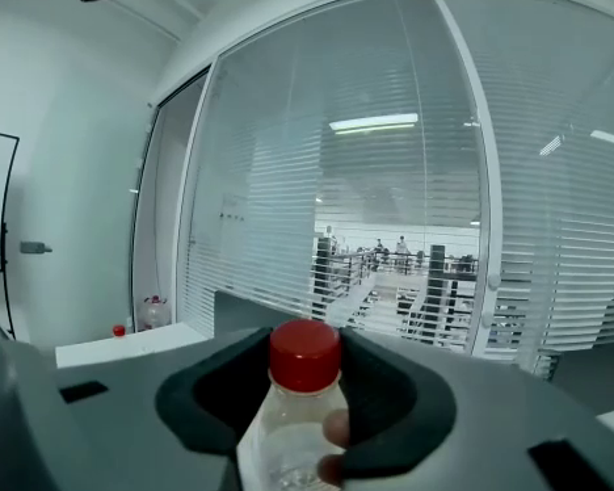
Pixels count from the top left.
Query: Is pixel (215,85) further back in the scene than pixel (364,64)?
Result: Yes.
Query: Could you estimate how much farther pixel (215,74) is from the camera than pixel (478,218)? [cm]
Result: by 49.2 cm
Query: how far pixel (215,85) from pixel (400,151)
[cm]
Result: Around 111.7 cm.
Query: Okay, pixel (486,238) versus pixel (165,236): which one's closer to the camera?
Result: Pixel (486,238) is in front.
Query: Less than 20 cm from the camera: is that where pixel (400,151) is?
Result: No.
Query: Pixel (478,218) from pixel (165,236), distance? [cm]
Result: Straight line: 246.2 cm.
